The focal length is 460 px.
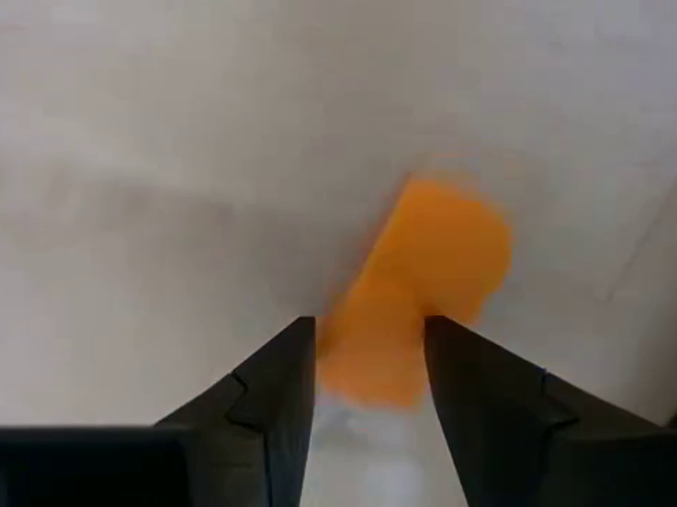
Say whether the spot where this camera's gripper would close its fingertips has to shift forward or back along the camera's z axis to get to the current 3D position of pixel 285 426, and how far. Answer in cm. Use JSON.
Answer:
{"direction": "back", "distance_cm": 4.1}

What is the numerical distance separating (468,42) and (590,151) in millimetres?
36

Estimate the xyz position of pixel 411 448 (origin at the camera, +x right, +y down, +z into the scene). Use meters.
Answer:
(0.022, 0.059, 0.138)

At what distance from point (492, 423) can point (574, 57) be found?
7.2cm

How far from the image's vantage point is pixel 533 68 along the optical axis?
93mm

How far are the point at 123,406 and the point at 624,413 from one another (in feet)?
0.40

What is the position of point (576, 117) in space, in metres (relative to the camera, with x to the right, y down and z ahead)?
(0.050, -0.029, 0.097)

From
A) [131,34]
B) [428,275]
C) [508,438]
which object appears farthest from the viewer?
[428,275]

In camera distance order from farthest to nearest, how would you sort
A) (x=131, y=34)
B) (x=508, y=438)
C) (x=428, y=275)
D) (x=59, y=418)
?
(x=59, y=418)
(x=428, y=275)
(x=131, y=34)
(x=508, y=438)

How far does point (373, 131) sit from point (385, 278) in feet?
0.11

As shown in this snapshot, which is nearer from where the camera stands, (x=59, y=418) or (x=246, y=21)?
(x=246, y=21)

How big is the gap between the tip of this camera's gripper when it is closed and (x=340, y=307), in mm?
11

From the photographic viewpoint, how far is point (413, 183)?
0.333ft

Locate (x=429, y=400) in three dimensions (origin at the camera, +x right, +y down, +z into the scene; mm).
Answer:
(26, 42, 130)

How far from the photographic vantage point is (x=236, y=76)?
93mm

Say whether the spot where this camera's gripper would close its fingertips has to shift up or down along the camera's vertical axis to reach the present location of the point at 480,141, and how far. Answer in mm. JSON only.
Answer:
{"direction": "up", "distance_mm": 43}

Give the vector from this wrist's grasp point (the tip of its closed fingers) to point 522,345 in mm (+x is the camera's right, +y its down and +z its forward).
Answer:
(41, 5, 13)

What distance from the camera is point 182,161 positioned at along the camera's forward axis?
0.10m

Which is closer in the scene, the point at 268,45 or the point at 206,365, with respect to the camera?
the point at 268,45

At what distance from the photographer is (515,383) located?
2.82 inches

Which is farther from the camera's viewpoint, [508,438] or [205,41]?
[205,41]

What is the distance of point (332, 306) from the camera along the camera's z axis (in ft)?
0.38

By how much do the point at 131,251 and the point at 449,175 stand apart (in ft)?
0.25

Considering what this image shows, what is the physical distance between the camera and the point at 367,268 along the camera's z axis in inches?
4.35

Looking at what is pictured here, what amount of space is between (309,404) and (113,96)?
0.247 ft

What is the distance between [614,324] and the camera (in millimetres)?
120

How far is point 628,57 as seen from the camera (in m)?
0.09
